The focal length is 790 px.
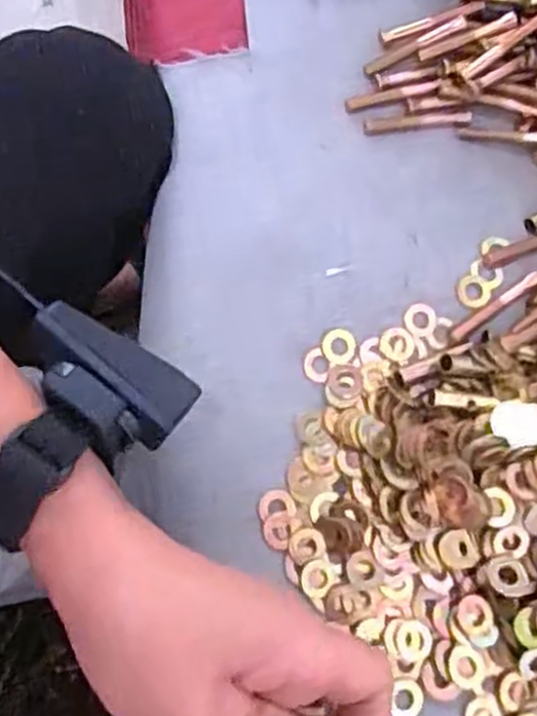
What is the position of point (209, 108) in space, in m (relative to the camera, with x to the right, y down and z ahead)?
(-0.030, -0.127, 0.387)

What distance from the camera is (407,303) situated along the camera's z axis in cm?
39.1

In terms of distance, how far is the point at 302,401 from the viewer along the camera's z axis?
378 mm

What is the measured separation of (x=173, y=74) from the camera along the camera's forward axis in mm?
388

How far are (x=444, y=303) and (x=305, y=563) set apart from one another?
140mm

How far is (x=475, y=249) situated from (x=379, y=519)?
0.142 metres

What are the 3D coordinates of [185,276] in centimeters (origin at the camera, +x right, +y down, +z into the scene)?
(-4.0, -3.9, 37.0)

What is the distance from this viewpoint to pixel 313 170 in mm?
388

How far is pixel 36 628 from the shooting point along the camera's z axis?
0.639 m

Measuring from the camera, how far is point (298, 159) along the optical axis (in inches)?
15.29

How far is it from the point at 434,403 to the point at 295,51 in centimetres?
19.2

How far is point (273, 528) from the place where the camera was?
367 mm

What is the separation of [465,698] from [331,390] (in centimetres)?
14.2

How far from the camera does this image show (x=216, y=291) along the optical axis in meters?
0.371

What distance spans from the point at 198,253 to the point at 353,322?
0.081m

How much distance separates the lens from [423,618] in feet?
1.217

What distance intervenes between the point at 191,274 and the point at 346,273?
0.246 ft

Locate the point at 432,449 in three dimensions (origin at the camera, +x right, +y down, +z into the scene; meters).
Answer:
(0.074, 0.040, 0.375)
